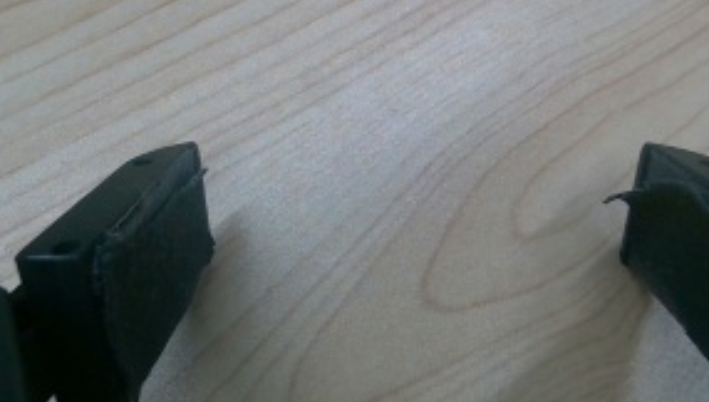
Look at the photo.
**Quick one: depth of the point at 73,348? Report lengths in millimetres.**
Its depth is about 67 millimetres.

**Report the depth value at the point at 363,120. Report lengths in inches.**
It's roughly 4.6 inches from the lens.

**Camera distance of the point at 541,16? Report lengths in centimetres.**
The camera is 12.6 centimetres from the point at 541,16.

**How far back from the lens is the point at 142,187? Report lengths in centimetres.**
That's 7.9 centimetres.

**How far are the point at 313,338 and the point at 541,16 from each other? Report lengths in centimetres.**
Straight line: 9.1 centimetres.

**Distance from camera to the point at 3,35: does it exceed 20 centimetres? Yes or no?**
No.

